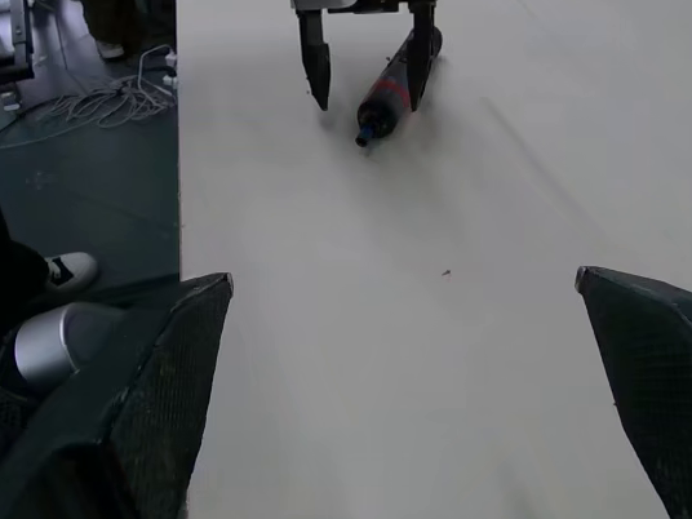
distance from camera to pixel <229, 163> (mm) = 392
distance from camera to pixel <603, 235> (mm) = 344
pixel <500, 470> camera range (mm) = 243
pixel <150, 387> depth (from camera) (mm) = 66
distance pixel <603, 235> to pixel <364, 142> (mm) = 183
